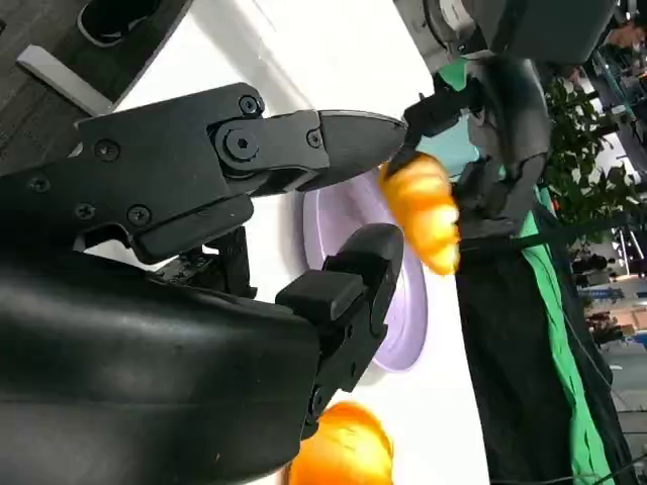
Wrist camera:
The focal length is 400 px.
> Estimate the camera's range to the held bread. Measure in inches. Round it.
Maybe 10 inches.
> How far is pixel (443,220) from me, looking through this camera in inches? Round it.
About 10 inches.
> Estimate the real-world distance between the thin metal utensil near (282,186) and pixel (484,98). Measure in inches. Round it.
I can't find the thin metal utensil in this picture.
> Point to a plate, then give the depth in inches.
(402,323), 14 inches
